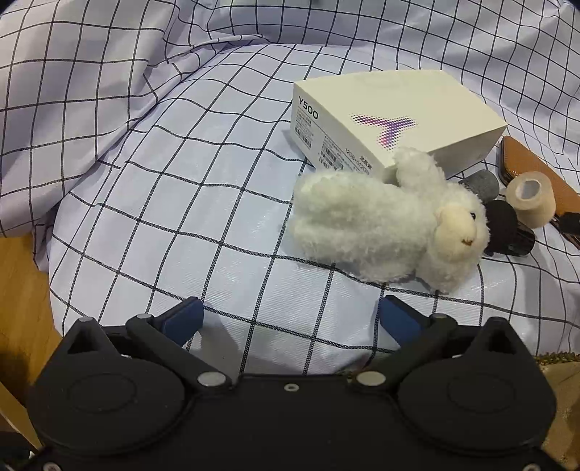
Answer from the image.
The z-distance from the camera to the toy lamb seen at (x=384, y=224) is 11.8 centimeters.
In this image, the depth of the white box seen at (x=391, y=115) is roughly 14.6 centimeters.
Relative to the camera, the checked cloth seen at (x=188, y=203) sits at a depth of 17.4 centimeters.
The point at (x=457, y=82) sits 19.7 centimeters from the camera.
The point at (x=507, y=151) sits 20.1 centimeters from the camera.
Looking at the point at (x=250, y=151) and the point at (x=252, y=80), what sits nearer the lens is the point at (x=250, y=151).
